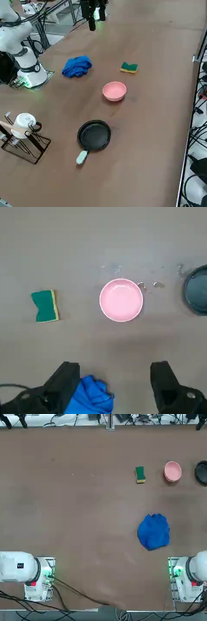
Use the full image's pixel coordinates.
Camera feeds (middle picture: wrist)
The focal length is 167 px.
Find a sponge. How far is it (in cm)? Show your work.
Location: (45, 306)
Opposite edges: (42, 290), (47, 321)
Span in pixels = sqrt((47 - 42)^2 + (321 - 290)^2) = 31 px
Real span: about 10.5 cm
Distance from the camera = focal length * real span / span in pixels = 167 * 10.5 / 31 = 56.6 cm
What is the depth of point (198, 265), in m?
0.55
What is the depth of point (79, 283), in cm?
56.3
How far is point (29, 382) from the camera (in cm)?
62.0
